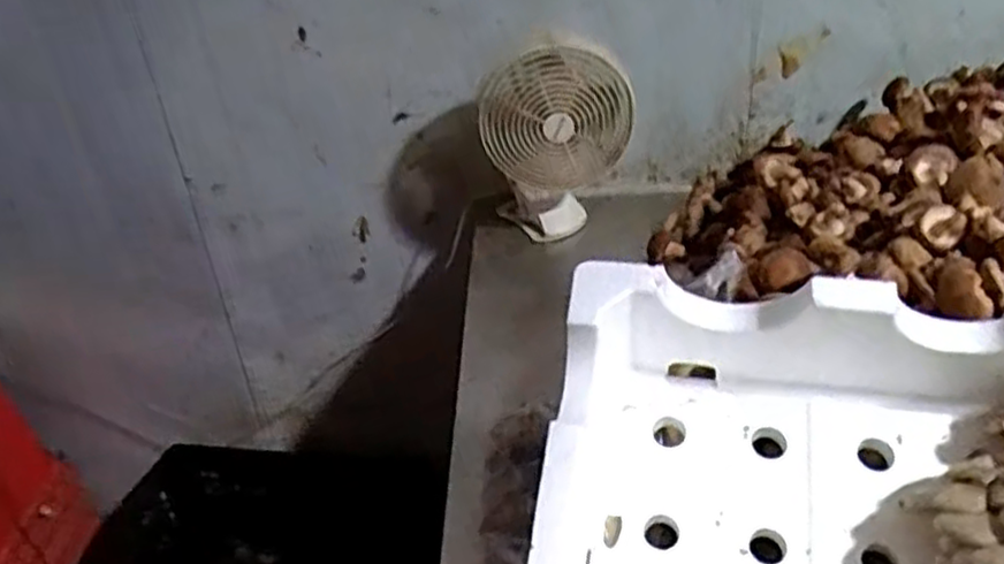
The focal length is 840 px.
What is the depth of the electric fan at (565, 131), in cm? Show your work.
Opposite edges: (554, 44), (554, 242)
True size ≈ 28.0 cm
Apparent size = 242 - 44 = 198 px
Distance = focal length × true size / apparent size = 840 × 28.0 / 198 = 118.8 cm
